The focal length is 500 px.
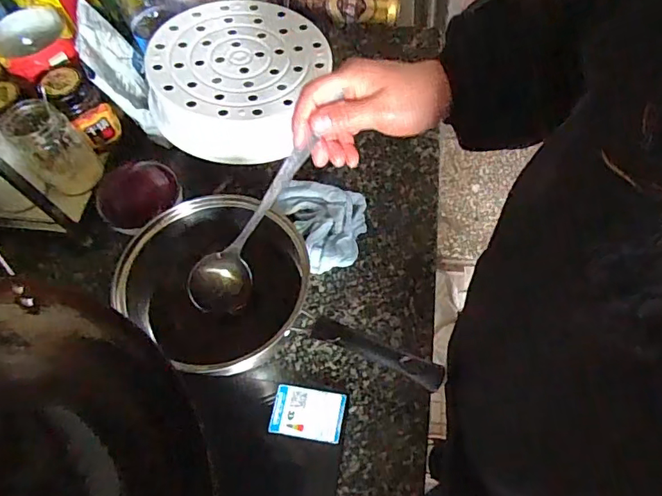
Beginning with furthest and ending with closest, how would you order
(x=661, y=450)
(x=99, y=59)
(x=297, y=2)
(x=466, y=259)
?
(x=466, y=259) > (x=297, y=2) > (x=99, y=59) > (x=661, y=450)

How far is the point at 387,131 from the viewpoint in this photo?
393mm

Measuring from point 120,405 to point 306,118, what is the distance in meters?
0.333

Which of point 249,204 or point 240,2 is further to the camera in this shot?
point 240,2

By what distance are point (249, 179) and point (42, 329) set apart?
1.001ft

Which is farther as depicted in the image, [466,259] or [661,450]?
[466,259]

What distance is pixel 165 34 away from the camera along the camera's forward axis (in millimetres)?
614

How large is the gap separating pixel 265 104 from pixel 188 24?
0.549ft

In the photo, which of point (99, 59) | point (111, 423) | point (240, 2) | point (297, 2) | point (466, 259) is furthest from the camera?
point (466, 259)

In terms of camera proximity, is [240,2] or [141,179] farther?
[240,2]

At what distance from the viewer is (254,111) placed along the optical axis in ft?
1.823

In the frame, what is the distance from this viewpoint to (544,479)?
24.2 cm

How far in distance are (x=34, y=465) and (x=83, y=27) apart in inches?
18.31

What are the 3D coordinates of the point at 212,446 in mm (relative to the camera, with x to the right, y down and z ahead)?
(-123, 207, 524)

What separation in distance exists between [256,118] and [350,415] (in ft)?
1.076

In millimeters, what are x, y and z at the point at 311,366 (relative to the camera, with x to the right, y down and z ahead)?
(-20, 124, 522)

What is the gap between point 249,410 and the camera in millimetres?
555

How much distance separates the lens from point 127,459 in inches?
18.93

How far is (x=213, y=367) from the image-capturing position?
436mm

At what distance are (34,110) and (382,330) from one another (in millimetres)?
448

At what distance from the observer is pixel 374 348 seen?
42.8 cm

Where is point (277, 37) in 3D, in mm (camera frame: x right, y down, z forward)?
(-66, -260, 628)

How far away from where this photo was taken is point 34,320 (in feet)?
1.380
